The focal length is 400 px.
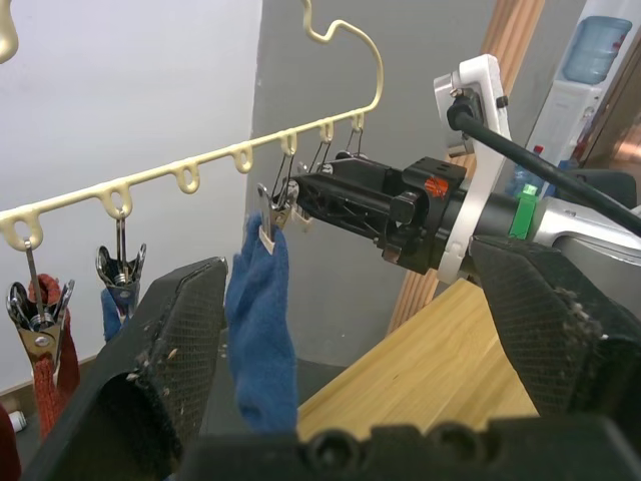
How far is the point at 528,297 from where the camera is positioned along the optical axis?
0.079m

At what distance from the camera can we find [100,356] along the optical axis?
2.57 inches

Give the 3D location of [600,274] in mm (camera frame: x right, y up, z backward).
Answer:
(132, -17, -183)

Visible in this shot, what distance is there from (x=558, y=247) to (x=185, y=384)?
187 mm

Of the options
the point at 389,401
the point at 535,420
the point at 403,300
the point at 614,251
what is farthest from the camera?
the point at 403,300

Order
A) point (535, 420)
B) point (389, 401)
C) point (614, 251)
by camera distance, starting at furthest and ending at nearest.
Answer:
1. point (389, 401)
2. point (614, 251)
3. point (535, 420)

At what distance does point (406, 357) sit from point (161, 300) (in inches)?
16.29

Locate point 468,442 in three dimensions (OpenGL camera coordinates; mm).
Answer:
(20, -28, -53)

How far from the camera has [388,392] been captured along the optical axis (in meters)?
0.404

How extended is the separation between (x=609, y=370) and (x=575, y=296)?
0.013 m

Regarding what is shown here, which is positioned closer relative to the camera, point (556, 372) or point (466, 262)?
point (556, 372)

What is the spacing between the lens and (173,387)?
0.069 m

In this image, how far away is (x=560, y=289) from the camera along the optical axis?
71 mm

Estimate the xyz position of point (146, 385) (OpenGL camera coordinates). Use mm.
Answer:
(-28, -23, -62)

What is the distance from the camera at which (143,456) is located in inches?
2.66

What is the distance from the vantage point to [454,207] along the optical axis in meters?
0.212

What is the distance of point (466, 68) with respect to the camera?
185 millimetres

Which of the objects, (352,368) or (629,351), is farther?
(352,368)

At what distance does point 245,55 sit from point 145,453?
91.9 cm

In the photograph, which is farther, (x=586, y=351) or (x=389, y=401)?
(x=389, y=401)

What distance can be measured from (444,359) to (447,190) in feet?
0.997

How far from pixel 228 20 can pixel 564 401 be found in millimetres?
923

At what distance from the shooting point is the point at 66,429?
57mm
